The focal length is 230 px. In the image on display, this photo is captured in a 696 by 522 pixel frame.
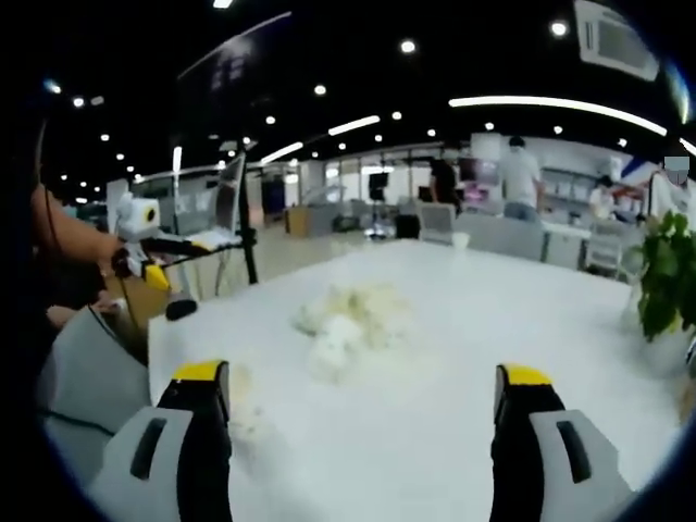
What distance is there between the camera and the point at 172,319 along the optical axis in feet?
1.43

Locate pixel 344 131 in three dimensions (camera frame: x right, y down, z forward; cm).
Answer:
(-35.1, -310.8, 471.5)

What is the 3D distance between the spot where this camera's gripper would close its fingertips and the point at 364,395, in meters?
0.19

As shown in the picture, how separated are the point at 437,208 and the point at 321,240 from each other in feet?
10.91

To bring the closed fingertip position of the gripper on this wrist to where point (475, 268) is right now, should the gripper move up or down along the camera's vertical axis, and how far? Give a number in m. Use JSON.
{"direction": "up", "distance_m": 0.044}

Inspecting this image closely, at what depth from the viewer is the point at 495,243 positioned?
948 mm

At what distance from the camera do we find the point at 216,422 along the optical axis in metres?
0.06

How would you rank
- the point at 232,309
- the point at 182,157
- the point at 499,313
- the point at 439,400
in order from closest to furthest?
the point at 439,400 < the point at 499,313 < the point at 232,309 < the point at 182,157

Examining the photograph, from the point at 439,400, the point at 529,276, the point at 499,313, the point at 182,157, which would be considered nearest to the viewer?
the point at 439,400

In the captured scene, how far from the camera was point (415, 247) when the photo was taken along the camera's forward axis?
1103 mm

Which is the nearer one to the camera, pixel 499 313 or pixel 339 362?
pixel 339 362

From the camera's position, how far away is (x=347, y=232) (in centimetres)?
562.2

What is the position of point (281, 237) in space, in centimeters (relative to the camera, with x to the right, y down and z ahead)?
(-196.8, -68.7, 556.1)

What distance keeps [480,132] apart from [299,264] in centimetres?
466.8

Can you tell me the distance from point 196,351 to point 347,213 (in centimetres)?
533.7

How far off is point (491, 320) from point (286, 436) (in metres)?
0.44

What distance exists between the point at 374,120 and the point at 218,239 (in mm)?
4381

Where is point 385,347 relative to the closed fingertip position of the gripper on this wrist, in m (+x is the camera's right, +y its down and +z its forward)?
(0.034, 0.088, 0.254)

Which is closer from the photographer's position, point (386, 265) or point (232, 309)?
point (232, 309)

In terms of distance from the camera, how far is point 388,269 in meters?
0.79

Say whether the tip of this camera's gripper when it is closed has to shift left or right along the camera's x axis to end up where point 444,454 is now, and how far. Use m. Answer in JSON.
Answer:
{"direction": "right", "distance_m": 0.081}

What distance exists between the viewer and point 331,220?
5.36 metres

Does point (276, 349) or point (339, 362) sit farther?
point (276, 349)

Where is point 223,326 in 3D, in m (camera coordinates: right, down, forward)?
(-0.302, 0.138, 0.437)

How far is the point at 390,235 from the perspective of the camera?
5043 mm

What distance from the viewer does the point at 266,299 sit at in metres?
0.58

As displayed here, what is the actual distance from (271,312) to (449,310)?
0.41m
